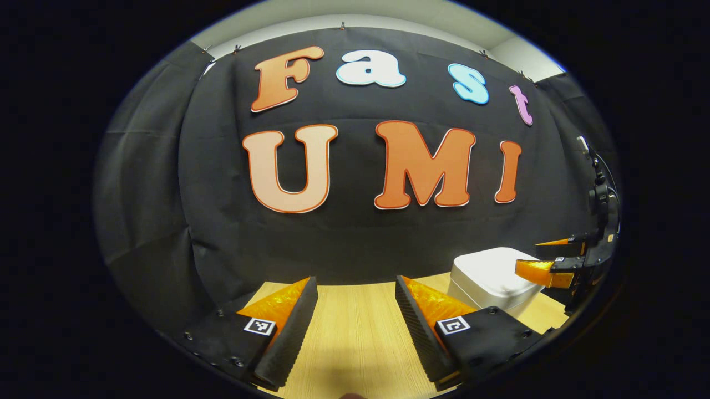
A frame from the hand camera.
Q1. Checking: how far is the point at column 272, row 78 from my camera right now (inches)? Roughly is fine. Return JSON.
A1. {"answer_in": 19}

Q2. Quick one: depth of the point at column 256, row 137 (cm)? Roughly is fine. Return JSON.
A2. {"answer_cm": 53}

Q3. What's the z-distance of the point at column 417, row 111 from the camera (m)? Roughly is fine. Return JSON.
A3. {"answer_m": 0.53}

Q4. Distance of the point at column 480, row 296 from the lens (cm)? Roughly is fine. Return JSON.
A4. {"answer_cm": 22}

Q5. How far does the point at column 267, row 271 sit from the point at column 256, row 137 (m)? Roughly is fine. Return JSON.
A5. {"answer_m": 0.59}

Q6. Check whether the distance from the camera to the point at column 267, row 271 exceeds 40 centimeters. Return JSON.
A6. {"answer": true}

